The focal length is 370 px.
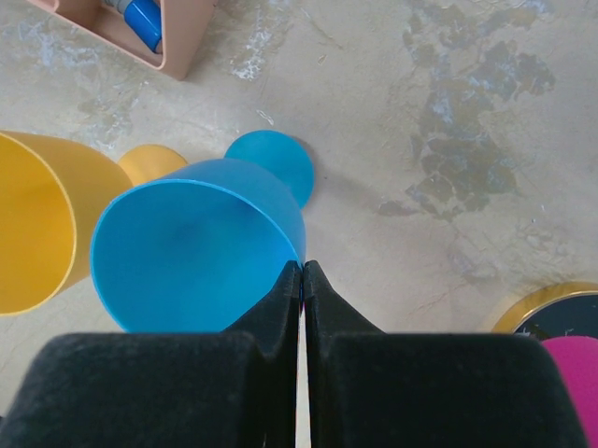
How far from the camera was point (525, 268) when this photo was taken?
0.321 m

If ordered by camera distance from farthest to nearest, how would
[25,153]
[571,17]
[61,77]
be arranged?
[61,77], [571,17], [25,153]

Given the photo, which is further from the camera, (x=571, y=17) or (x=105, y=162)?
(x=571, y=17)

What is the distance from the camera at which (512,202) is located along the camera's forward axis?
310 mm

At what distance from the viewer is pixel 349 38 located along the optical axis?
0.947ft

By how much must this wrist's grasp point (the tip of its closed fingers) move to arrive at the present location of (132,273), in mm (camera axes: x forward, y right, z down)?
(10, -75, 4)

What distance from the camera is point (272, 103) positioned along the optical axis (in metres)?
0.300

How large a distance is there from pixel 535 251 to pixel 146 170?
344 millimetres

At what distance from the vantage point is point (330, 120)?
302mm

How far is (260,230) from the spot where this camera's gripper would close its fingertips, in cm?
7.2

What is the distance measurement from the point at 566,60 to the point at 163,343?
0.364 metres

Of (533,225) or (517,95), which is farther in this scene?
(533,225)

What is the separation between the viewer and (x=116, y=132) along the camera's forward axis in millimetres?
309

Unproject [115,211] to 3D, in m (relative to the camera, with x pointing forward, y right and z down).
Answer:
(0.136, -0.071, -0.007)

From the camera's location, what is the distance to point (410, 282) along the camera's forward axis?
0.327 metres

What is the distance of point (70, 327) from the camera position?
348 millimetres

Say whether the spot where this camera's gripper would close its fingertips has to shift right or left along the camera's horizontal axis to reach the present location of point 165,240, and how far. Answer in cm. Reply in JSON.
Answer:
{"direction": "left", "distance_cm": 6.8}

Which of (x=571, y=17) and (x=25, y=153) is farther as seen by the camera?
(x=571, y=17)

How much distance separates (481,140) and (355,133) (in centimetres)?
10.4

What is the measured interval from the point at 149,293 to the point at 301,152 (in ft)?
0.569

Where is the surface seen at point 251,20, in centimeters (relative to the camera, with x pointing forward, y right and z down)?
(28.8, -4.2, -16.6)

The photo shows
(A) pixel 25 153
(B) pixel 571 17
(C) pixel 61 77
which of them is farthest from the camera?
(C) pixel 61 77

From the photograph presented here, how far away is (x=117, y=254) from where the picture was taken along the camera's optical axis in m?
0.151

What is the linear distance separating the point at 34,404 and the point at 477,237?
33.4 cm

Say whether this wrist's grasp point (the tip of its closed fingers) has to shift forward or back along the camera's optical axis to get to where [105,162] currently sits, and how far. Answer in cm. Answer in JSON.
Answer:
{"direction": "forward", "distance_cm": 4.6}

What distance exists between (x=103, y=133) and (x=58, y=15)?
0.089 m

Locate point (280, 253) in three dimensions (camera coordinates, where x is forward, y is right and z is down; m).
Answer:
(0.203, -0.014, 0.013)
